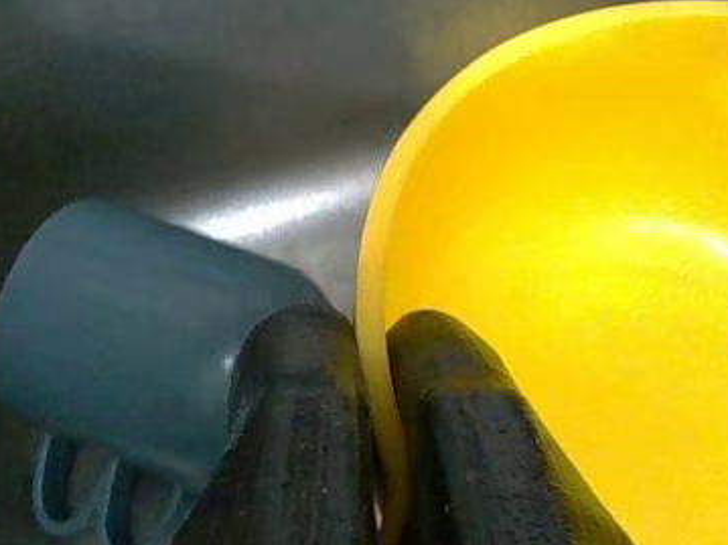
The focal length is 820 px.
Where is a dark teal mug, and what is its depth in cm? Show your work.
Position in the image: (126, 347)
Edges: (30, 492), (204, 235)
Size in pixels = √((204 − 30)² + (492 − 235)²) = 310 px
Physical size ≈ 10.0 cm
Distance = focal length × physical size ÷ size in pixels = 820 × 10.0 ÷ 310 = 26.5 cm
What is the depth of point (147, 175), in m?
0.307
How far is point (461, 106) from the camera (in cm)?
11.0
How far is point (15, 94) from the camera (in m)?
0.258
